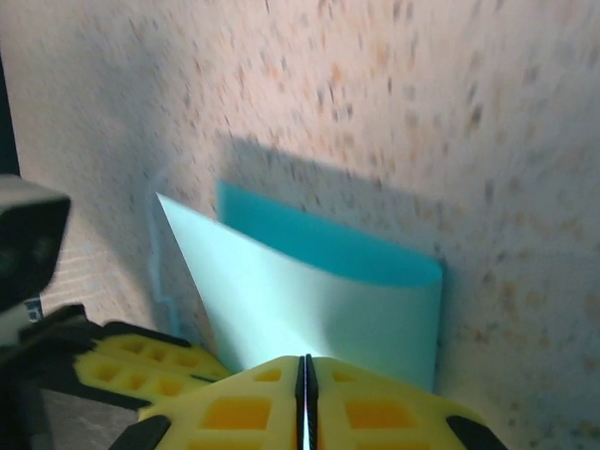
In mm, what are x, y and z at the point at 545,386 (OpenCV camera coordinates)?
(45, 30, 70)

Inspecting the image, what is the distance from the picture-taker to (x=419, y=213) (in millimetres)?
84

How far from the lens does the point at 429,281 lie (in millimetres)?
83

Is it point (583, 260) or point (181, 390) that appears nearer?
point (583, 260)

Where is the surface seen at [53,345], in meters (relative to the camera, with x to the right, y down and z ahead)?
(-0.097, 0.048, 0.152)

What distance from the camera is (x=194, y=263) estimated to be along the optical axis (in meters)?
0.159

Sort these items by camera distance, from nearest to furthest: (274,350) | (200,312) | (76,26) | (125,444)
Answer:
1. (125,444)
2. (274,350)
3. (200,312)
4. (76,26)

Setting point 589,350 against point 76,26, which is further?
point 76,26

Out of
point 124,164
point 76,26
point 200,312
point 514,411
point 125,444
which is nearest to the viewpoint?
point 125,444

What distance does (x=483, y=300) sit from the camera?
7.7 cm

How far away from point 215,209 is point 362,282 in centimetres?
7.4

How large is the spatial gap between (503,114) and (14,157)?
604 millimetres

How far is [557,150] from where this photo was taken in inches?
2.49

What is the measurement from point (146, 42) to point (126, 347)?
0.130 metres

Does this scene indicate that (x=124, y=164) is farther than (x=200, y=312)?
Yes

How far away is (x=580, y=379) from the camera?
0.066 m

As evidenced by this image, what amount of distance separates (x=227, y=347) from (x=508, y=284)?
11.6 cm

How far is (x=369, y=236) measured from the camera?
0.312 ft

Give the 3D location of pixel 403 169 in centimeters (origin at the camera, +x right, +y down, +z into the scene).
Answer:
(2.3, -1.2, 8.5)

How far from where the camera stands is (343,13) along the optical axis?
0.295 feet

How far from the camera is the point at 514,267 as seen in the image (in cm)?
7.1

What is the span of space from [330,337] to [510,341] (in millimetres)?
47

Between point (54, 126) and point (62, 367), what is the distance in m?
0.259
